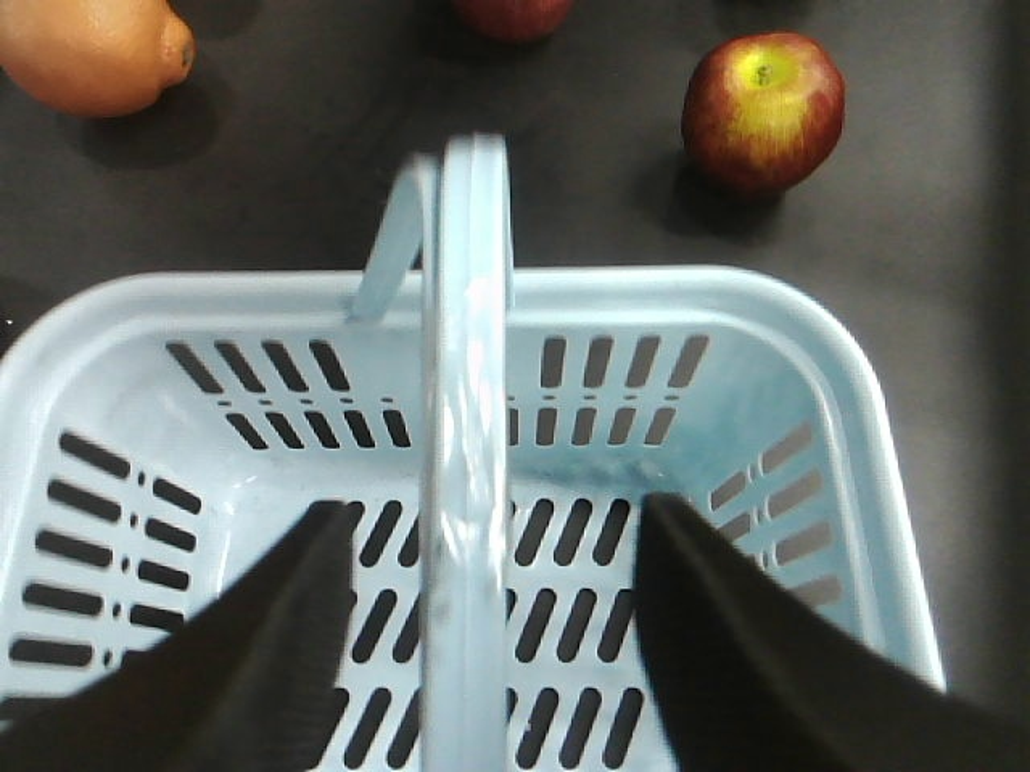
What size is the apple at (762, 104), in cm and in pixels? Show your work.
Real size: about 7.7 cm
Edges: (762, 34), (762, 197)
Size in pixels = 197 - 34 = 163 px
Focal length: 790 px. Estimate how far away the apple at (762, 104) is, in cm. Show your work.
Depth = focal length * real size / size in pixels = 790 * 7.7 / 163 = 37.3 cm
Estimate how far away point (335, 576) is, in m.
0.135
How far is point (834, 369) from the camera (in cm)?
24.7
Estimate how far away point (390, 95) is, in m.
0.491
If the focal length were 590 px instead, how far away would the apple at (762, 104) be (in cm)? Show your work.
Depth = focal length * real size / size in pixels = 590 * 7.7 / 163 = 27.9 cm
